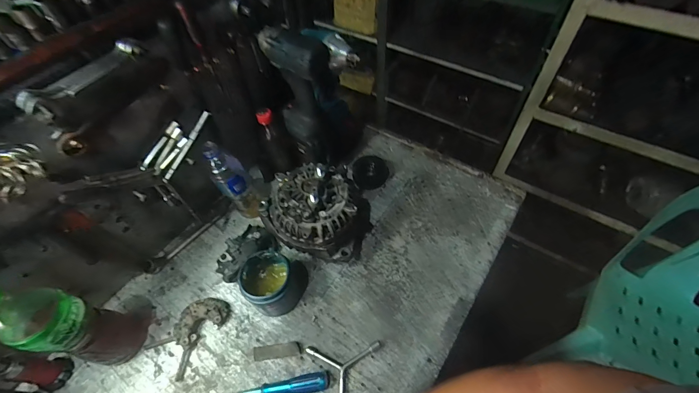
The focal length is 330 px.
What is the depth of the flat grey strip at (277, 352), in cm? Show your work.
Endpoints: (253, 354), (301, 347)
True size ≈ 8.6 cm
Size in the image = sqrt((301 - 253)^2 + (354 - 347)^2) = 49 px
Distance = focal length * true size / size in the image = 330 * 8.6 / 49 = 57.9 cm
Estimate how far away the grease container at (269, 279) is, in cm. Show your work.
Endpoints: (270, 250), (270, 316)
True size ≈ 12.1 cm
Size in the image = 316 - 250 = 66 px
Distance = focal length * true size / size in the image = 330 * 12.1 / 66 = 60.5 cm
